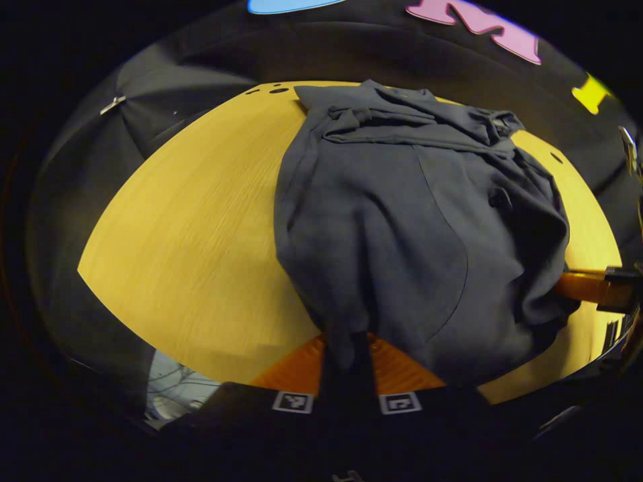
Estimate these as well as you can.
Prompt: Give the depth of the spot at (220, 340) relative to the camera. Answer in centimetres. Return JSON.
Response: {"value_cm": 14}

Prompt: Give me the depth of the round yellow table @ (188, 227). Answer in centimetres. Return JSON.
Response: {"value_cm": 20}

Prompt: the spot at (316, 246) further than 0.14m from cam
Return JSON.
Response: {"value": true}

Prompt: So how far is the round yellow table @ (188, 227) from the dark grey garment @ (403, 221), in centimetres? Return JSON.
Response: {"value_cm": 22}

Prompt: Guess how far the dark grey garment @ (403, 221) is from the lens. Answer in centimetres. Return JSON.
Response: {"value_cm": 18}

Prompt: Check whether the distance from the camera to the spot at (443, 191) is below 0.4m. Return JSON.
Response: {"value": true}

